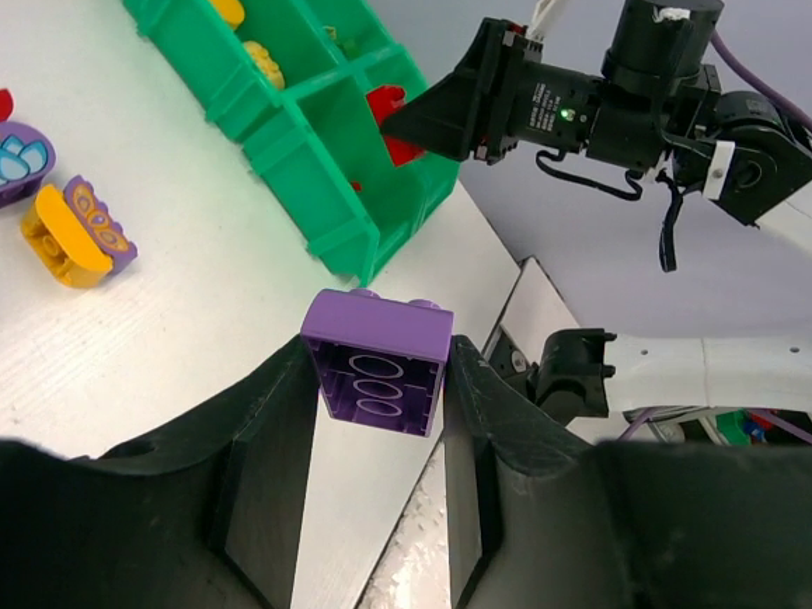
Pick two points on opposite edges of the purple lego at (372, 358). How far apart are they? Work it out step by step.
Real size ~ 3.0 cm
Endpoints: (308, 347), (443, 372)
Size in pixels = sqrt((443 - 308)**2 + (372 - 347)**2) = 137 px
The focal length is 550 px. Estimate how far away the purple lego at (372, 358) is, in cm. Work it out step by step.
Distance from the camera = focal length * real size / size in pixels = 550 * 3.0 / 137 = 12.0 cm
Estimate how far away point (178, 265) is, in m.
0.410
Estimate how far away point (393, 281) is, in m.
0.584
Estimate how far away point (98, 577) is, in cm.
4.7
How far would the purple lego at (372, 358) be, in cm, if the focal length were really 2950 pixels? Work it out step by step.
Distance from the camera = focal length * real size / size in pixels = 2950 * 3.0 / 137 = 64.6 cm
